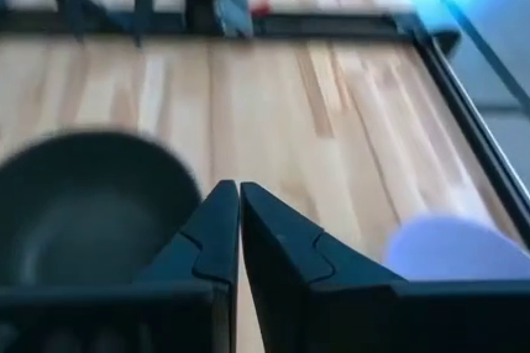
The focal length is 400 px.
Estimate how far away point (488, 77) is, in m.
2.029
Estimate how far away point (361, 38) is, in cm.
68.5
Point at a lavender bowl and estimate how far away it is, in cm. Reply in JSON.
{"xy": [465, 248], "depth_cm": 38.8}
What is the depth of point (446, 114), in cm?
58.1
